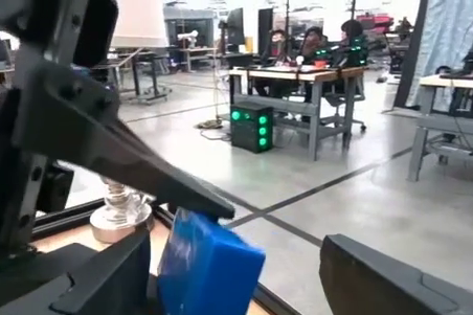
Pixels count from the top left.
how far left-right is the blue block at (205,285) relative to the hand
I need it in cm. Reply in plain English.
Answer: Estimate: 1.0 cm left.
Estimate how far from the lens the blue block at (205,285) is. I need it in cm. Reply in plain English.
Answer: It's roughly 8.6 cm from the lens.
